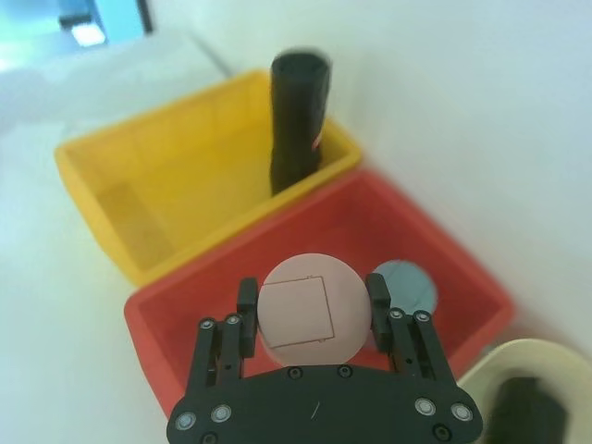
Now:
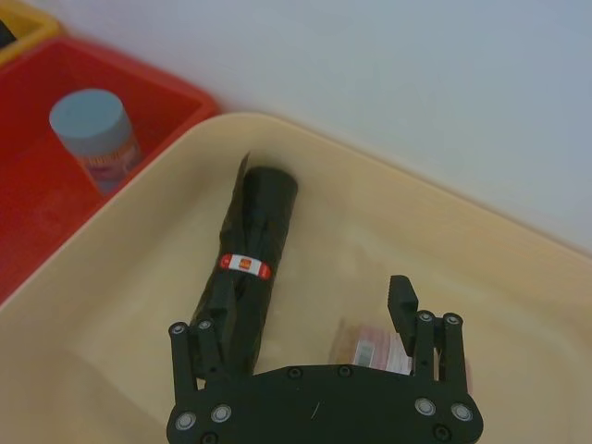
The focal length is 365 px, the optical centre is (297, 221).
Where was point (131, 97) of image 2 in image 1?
[406, 247]
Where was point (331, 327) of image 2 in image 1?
out of view
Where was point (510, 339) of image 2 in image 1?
out of view
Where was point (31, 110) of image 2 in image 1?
[311, 227]
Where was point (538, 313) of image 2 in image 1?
out of view
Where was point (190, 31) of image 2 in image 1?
[517, 235]
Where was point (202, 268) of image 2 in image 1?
out of view
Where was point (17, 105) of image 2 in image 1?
[305, 224]
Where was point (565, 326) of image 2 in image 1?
out of view
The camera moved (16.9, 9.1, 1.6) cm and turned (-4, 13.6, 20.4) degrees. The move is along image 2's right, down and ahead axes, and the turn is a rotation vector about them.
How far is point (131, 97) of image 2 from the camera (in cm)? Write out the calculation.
In image 1: (406, 247)
Lens distortion: small
Corrected for the turn = (406, 247) rotated by (4, -13.6, -20.4) degrees = (316, 198)
Shift in x = 316 − 131 = 185 px
Pixels from centre = 316 − 297 = 19 px
Depth = (focal length × move right − pixels from centre × move ahead) ÷ shift = (365 × 16.9 − 19 × 1.6) ÷ 185 = (6168.5 − 30.4) ÷ 185 = 6138.1 ÷ 185 = 33.2 cm
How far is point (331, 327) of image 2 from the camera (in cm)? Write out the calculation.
In image 1: out of view, so can't triangulate
Estimated depth ≈ 26.8 cm
